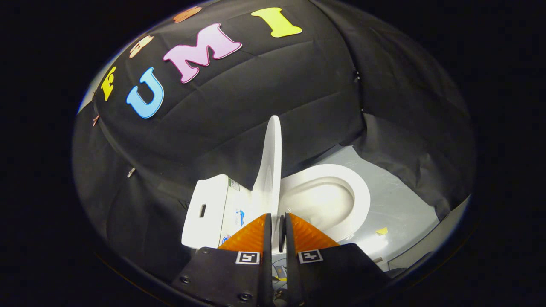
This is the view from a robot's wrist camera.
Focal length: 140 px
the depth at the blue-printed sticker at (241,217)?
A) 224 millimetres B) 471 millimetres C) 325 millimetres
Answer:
B
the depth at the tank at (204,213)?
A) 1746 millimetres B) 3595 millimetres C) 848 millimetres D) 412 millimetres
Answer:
D
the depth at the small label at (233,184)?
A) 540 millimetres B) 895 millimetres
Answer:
A
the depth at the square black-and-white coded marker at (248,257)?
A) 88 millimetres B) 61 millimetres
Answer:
B
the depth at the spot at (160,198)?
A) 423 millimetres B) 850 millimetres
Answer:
B
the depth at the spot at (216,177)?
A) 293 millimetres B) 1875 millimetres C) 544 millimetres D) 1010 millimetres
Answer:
C
